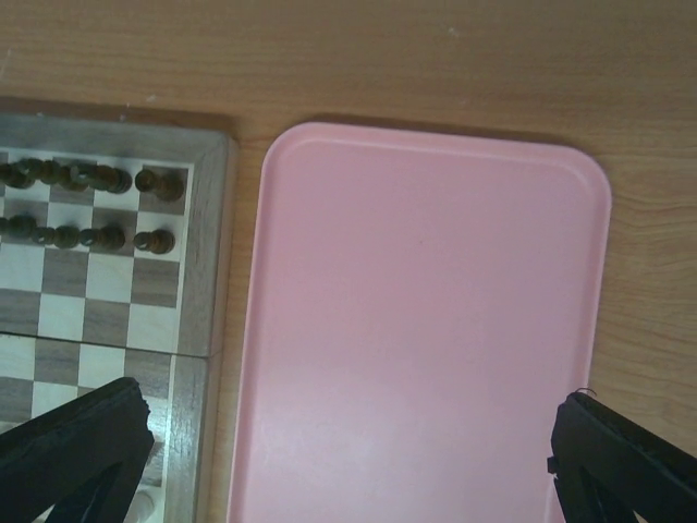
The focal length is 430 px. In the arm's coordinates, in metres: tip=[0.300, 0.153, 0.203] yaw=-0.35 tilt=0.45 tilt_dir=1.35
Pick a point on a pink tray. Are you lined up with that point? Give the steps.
Pink tray: at (427, 267)
Going straight down, the gripper lands at: (373, 309)
Gap right in the picture ≈ 0.036 m
Gap up in the picture ≈ 0.028 m
Picture right, in the arm's axes = (cos(yaw), sin(yaw)) = (cos(-0.35), sin(-0.35)) = (0.939, -0.343)
Picture up, in the arm's axes = (-sin(yaw), cos(yaw)) = (0.343, 0.939)
Move = gap right × picture right + gap up × picture up = 0.036 × (0.939, -0.343) + 0.028 × (0.343, 0.939) = (0.043, 0.014) m
New position = tip + move = (0.300, 0.153) + (0.043, 0.014) = (0.343, 0.167) m
Distance to move = √(0.043² + 0.014²) = 0.045 m
Lined up (within 0.02 m)? 0.045 ≥ 0.02, so no
